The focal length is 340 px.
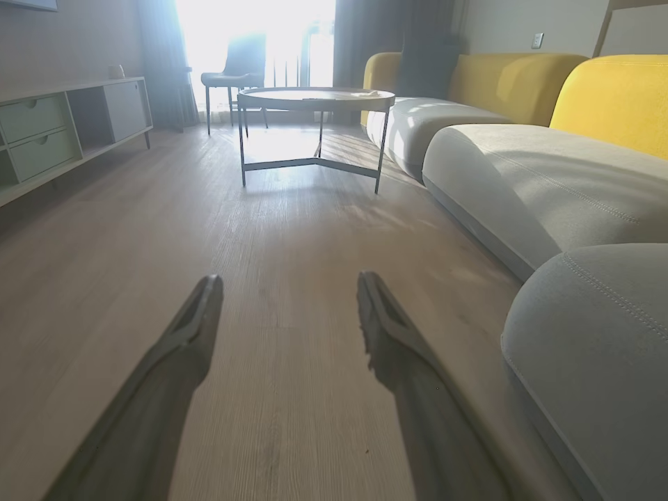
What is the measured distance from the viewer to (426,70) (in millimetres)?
2796

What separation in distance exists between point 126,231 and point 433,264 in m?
1.203

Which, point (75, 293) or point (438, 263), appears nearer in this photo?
point (75, 293)

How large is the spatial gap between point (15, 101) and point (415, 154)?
1884 mm

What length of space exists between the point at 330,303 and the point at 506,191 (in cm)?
66.3

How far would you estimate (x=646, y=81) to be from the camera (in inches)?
54.42

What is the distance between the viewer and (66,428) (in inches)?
23.44

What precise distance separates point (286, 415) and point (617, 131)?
1722mm

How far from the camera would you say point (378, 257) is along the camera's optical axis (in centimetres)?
122.6

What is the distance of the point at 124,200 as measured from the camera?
1592 mm

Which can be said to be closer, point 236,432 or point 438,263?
point 236,432

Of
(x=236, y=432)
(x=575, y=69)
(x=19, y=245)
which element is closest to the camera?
(x=236, y=432)

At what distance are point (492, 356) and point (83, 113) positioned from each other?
2507 mm

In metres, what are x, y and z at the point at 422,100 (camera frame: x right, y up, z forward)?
(0.589, 1.007, 2.304)

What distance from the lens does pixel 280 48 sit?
129.70 inches

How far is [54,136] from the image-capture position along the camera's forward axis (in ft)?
4.984

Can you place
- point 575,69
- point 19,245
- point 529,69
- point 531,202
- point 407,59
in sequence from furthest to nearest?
1. point 407,59
2. point 529,69
3. point 575,69
4. point 19,245
5. point 531,202

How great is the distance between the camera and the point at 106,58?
2.362 m

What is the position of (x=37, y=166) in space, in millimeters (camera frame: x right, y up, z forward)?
(-1384, 391, 1414)

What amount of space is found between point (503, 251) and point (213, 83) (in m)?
2.523

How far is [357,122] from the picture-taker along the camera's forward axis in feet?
10.374

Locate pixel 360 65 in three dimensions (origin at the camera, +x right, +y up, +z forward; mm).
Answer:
(268, 1875, 3410)

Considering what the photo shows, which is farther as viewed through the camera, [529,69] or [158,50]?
[158,50]
